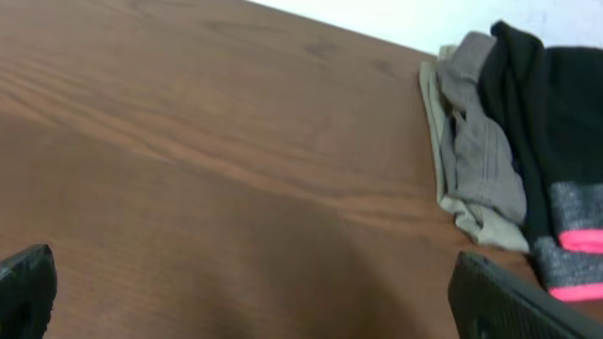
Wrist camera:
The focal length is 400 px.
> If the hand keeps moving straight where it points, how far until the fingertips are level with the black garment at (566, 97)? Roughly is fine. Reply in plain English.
Looks like 0.30m.
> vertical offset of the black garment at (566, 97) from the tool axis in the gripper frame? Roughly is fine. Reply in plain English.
Move 0.06m down.
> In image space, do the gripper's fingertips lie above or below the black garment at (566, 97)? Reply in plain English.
The gripper's fingertips appear below the black garment at (566, 97) in the shot.
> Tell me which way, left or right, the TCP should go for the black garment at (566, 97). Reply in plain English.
I'm going with right.
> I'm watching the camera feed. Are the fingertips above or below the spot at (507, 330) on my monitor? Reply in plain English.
The fingertips appear above the spot at (507, 330) in the image.
